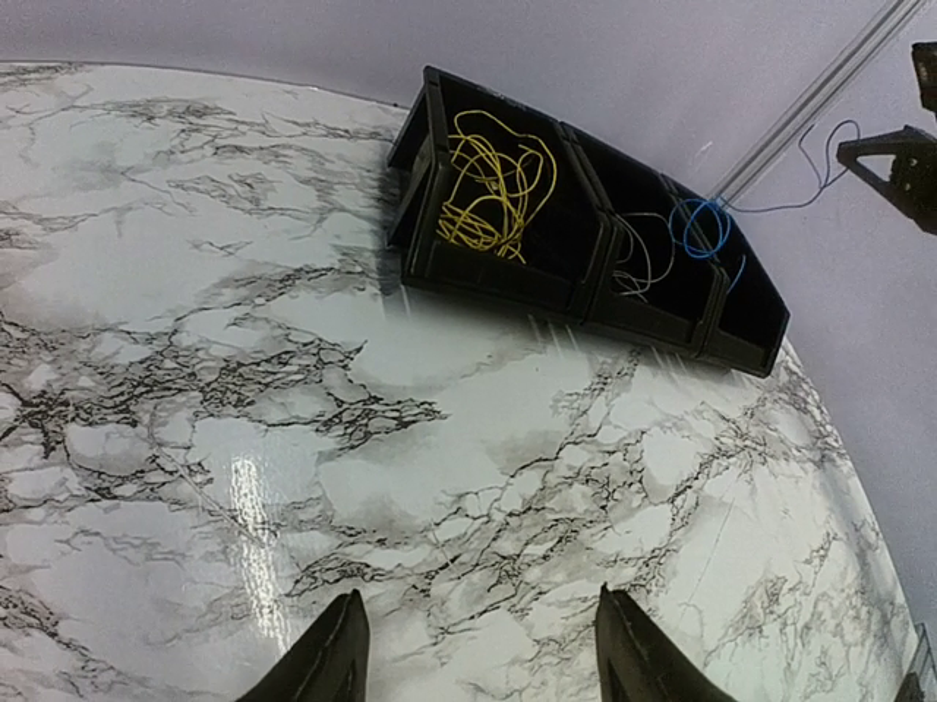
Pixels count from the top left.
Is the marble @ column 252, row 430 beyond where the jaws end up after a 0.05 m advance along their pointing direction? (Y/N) Y.
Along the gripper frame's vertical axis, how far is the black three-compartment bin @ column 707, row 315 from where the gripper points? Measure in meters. Go 0.028 m down.
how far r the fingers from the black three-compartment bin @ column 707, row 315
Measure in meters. About 0.329 m.
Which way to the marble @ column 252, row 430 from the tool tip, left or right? Confirmed: left.
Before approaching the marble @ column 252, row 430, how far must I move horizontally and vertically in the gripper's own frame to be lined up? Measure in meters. Go 0.101 m left and 0.025 m down.
